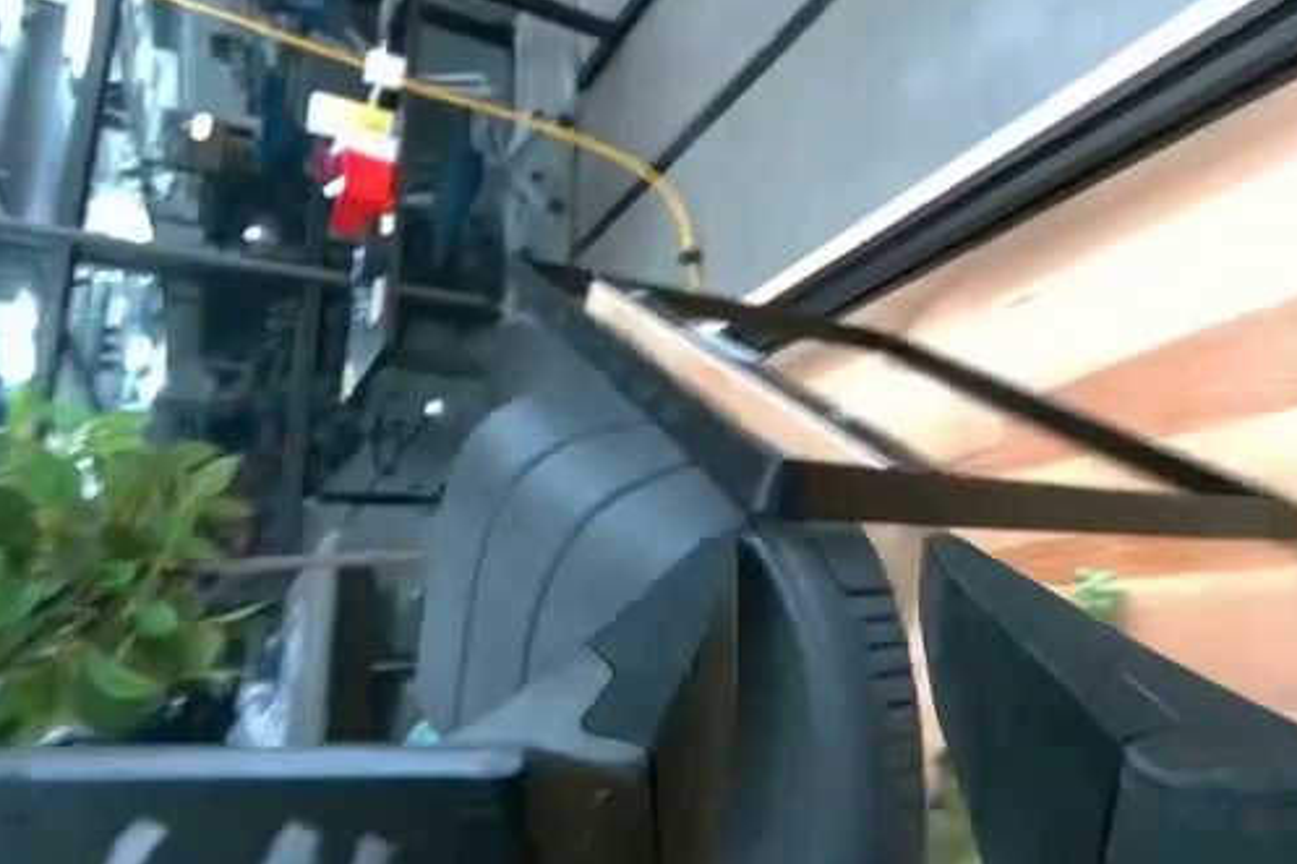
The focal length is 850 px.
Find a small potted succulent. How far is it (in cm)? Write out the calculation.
Pixel: (66, 630)
Opposite edges: (78, 416), (78, 732)
Apparent span = 732 - 416 = 316 px
Actual span ≈ 18.4 cm
Depth = focal length × actual span / apparent span = 850 × 18.4 / 316 = 49.5 cm
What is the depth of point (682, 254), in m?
2.767
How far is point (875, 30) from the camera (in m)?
2.026
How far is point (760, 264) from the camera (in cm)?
236.1
